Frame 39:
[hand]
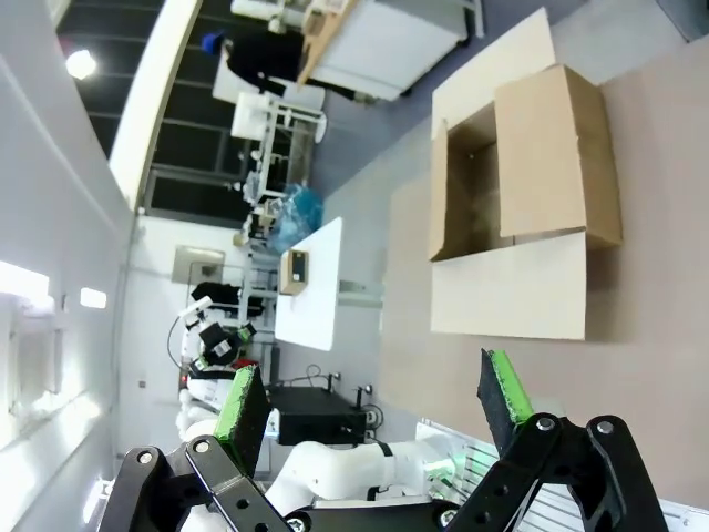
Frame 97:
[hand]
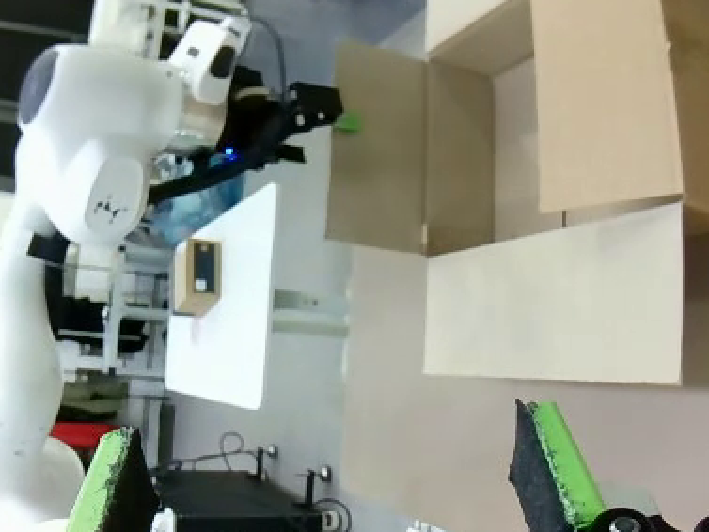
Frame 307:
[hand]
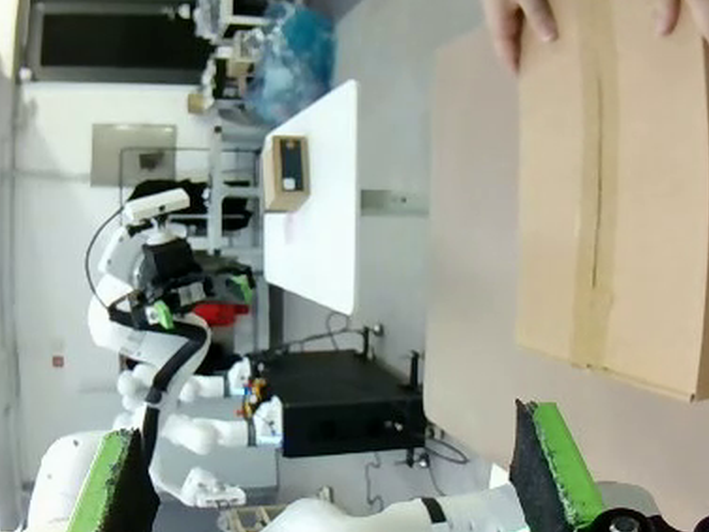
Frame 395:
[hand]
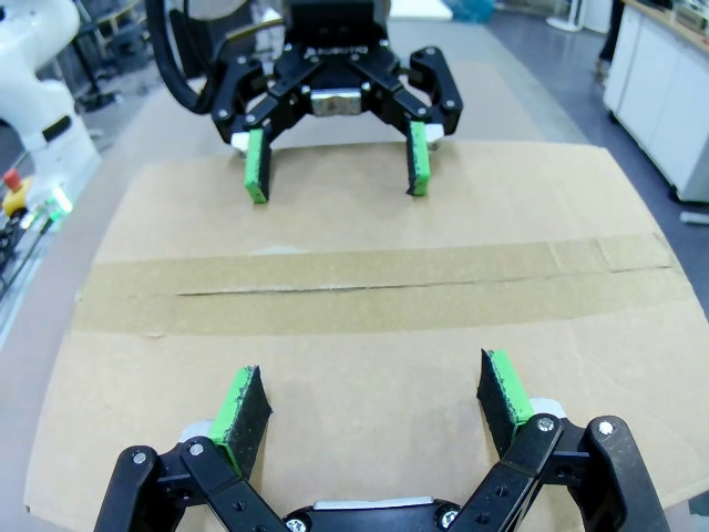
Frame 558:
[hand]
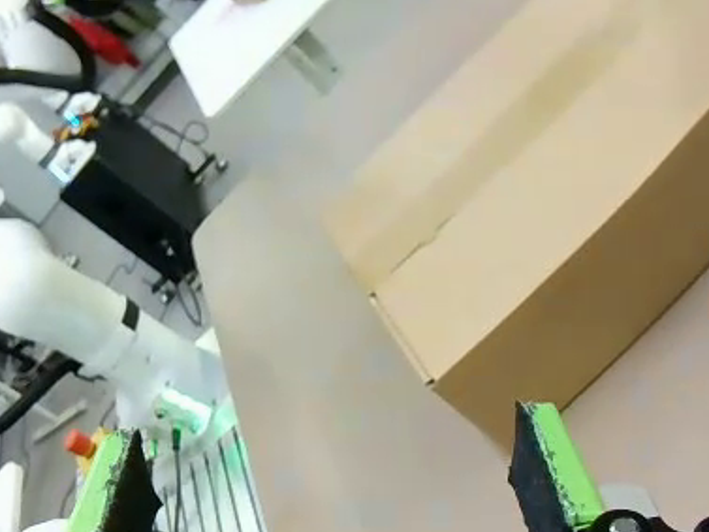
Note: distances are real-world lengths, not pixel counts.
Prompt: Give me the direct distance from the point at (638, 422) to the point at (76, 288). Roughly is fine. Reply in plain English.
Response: I get 64 centimetres.

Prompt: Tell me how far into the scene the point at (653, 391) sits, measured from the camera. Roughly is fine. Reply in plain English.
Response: 42 centimetres, roughly.

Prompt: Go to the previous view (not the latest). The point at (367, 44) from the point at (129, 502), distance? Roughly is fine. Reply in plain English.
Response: Estimated: 28 centimetres.

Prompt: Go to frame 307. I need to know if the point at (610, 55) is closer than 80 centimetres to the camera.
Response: Yes

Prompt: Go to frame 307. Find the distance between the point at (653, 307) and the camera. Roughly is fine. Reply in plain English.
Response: Looks like 50 centimetres.

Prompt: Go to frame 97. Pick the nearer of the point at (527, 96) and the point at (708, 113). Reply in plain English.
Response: Should be the point at (708, 113).

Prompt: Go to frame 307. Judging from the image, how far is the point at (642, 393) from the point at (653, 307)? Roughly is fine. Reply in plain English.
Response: About 23 centimetres, straight-line.

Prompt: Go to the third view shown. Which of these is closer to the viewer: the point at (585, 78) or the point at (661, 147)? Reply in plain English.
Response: Closer: the point at (661, 147)

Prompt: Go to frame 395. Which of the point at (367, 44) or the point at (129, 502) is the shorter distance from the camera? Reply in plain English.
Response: That's the point at (129, 502).

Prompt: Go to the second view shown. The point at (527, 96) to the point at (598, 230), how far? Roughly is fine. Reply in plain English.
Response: Roughly 35 centimetres in a straight line.

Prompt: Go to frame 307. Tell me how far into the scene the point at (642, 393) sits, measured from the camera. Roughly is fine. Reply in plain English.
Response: 70 centimetres.

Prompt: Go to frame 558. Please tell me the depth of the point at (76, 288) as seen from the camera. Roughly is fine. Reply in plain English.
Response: Its depth is about 77 centimetres.

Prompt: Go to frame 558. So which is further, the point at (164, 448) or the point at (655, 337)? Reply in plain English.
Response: The point at (164, 448) is further away.

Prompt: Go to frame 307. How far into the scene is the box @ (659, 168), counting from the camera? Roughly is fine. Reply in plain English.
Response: About 50 centimetres.

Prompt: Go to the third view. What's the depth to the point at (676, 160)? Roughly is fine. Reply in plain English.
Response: Roughly 48 centimetres from the viewpoint.

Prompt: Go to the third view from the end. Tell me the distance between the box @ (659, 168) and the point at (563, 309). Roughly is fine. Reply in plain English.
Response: ~18 centimetres

